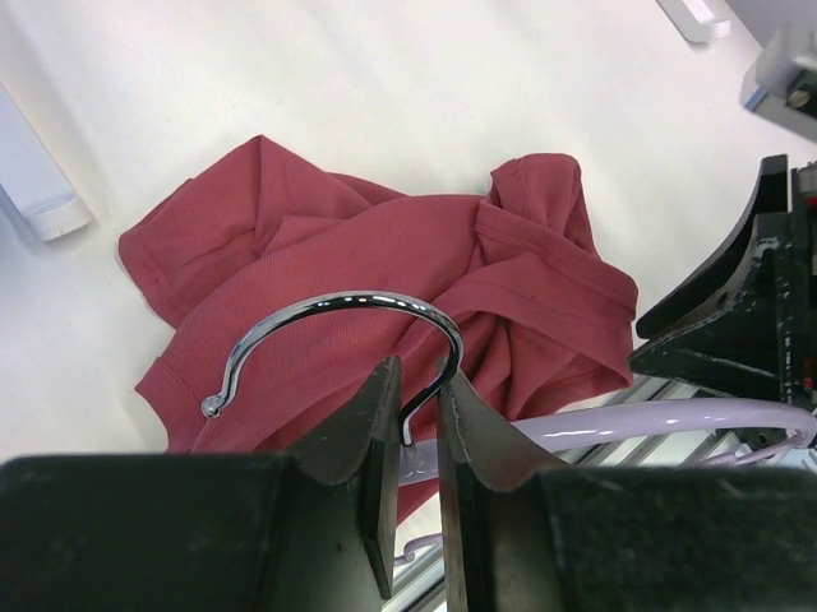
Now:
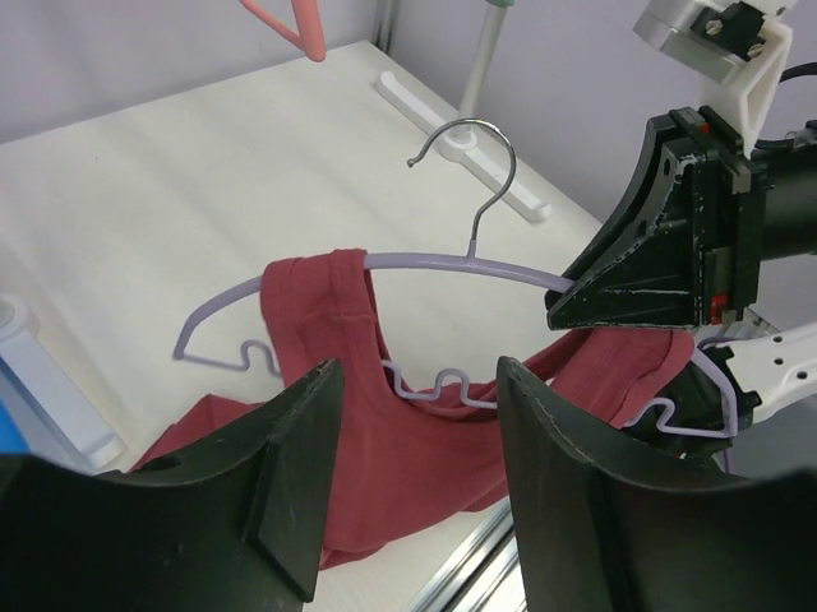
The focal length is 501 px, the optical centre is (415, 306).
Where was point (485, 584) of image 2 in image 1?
hidden
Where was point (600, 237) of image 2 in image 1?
moved
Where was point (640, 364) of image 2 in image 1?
moved
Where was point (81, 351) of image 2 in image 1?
[36, 67]
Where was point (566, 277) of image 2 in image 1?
moved
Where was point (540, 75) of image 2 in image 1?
out of view
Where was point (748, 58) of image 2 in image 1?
moved
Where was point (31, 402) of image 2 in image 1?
out of view
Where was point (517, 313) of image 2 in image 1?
[659, 162]
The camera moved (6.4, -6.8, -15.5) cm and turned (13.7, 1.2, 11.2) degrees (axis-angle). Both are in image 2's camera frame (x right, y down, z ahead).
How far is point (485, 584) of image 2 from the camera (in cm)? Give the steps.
In image 1: hidden, so can't triangulate
Depth by eye ≈ 44.6 cm
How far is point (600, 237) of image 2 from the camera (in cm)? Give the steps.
In image 1: it moved, so can't triangulate
Depth by eye ≈ 28.2 cm
